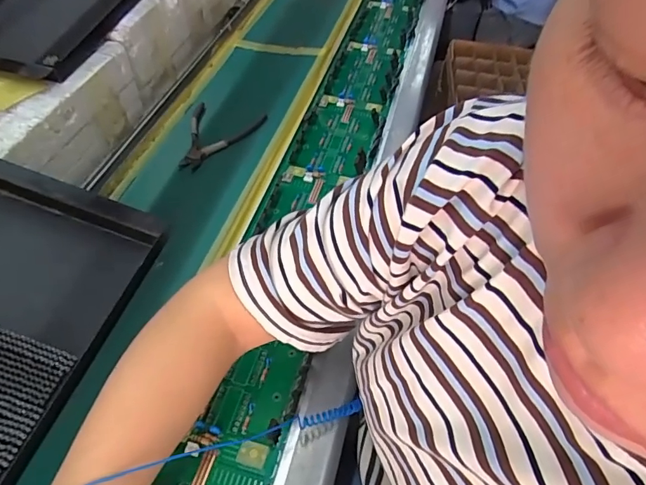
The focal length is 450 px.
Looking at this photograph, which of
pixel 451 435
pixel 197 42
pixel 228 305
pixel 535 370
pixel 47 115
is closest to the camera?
pixel 535 370

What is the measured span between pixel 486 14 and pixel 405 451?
1315 mm

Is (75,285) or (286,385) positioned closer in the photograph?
(286,385)

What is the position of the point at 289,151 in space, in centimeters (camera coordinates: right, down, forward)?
(-4.7, -12.7, 62.5)

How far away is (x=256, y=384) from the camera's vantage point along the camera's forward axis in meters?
0.435

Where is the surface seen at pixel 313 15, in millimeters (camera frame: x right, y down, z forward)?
(-21, -475, 938)

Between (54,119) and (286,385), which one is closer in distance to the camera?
(286,385)

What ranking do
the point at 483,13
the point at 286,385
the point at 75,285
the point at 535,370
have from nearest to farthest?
the point at 535,370, the point at 286,385, the point at 75,285, the point at 483,13

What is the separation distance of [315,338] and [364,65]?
58.6cm

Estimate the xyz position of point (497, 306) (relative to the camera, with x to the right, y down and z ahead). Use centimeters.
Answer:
(9.3, 3.4, 23.8)

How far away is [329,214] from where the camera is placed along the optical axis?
313mm

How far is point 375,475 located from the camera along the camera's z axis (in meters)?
0.396

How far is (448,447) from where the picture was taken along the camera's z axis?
0.257 metres

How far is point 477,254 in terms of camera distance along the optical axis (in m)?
0.252

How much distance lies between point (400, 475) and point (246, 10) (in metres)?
0.863

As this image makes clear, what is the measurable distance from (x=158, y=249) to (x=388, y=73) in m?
0.488

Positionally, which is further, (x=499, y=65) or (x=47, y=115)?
(x=499, y=65)

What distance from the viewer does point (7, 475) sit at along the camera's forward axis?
1.174 ft

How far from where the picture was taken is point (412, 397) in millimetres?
281

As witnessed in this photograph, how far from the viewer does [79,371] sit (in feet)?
1.368

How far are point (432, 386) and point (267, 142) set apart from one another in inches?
18.74

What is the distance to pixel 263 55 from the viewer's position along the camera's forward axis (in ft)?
2.583

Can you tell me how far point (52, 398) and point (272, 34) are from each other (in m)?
0.754
